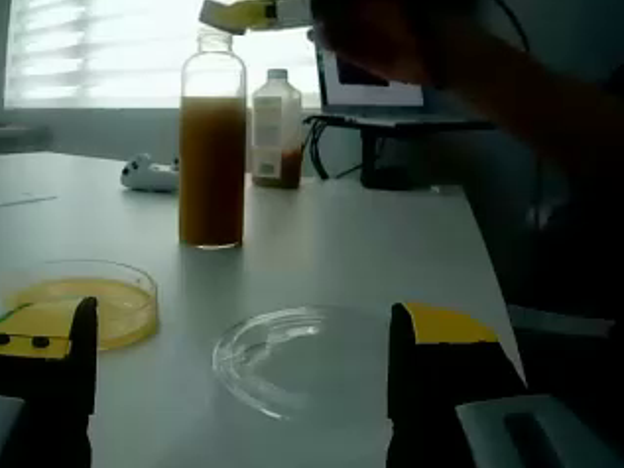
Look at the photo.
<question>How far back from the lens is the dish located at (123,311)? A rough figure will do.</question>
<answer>About 25 cm</answer>
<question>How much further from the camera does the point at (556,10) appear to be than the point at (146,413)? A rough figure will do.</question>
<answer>About 80 cm</answer>
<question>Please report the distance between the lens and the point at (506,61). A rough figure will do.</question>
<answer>About 31 cm</answer>
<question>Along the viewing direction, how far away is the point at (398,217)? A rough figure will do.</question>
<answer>About 56 cm</answer>
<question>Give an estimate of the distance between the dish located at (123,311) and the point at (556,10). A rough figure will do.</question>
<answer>About 131 cm</answer>
